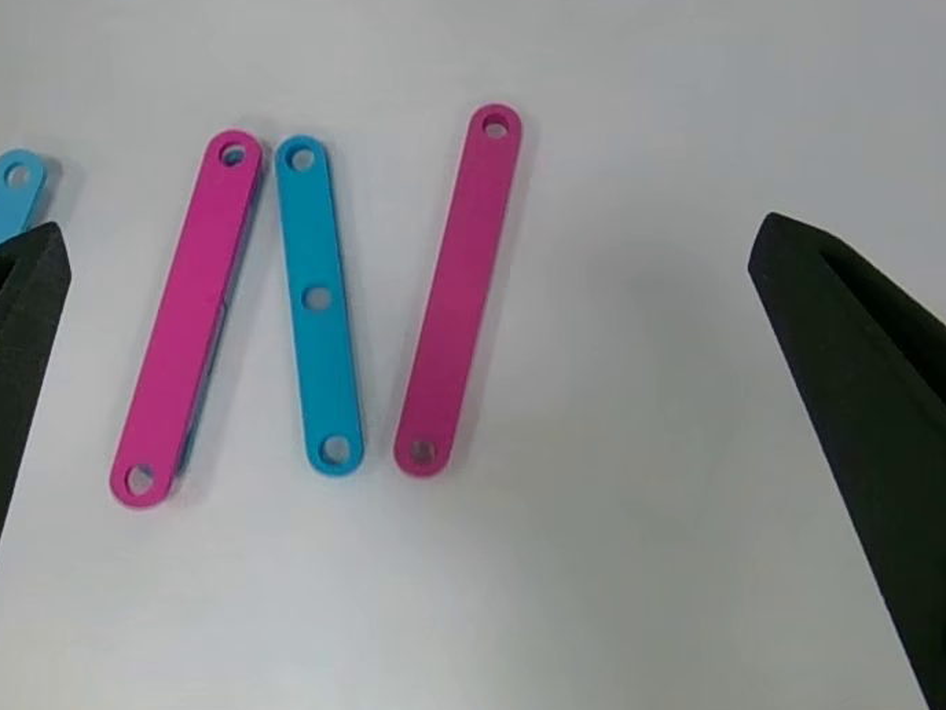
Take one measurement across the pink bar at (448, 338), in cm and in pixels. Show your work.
Physical size ≈ 12.7 cm
Endpoints: (416, 474), (503, 106)
Size in the image = √((503 - 416)² + (474 - 106)²) = 378 px
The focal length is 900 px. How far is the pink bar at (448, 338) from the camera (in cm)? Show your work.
Depth = focal length × physical size / size in the image = 900 × 12.7 / 378 = 30.2 cm
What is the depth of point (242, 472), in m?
0.29
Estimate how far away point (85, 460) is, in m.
0.29
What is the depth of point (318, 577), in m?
0.28
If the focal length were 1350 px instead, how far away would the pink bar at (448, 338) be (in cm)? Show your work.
Depth = focal length × physical size / size in the image = 1350 × 12.7 / 378 = 45.4 cm
